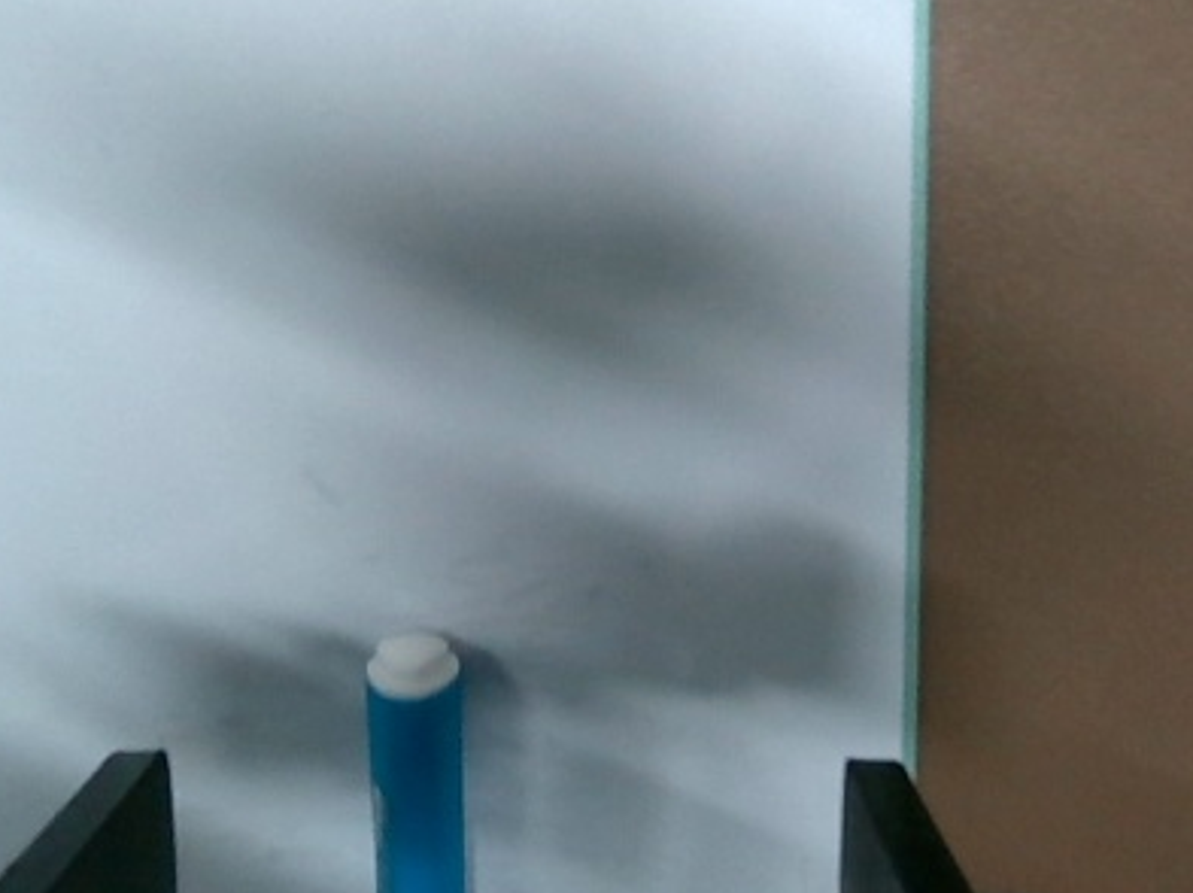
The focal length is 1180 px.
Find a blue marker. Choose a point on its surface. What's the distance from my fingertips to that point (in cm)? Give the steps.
Where the fingertips would meet: at (519, 791), depth ≈ 16.4 cm
Blue marker: at (414, 861), depth ≈ 19.4 cm
Forward = object depth − fingertip depth = 19.4 − 16.4 = 3.0 cm
Right of the fingertips ≈ -1.9 cm
Down from the fingertips ≈ 2.3 cm
Distance = √(forward² + right² + down²) = √(3.0² + (-1.9)² + 2.3²) = 4.2 cm
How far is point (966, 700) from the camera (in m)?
0.203
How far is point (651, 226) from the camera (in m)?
0.183
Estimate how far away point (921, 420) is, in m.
0.191
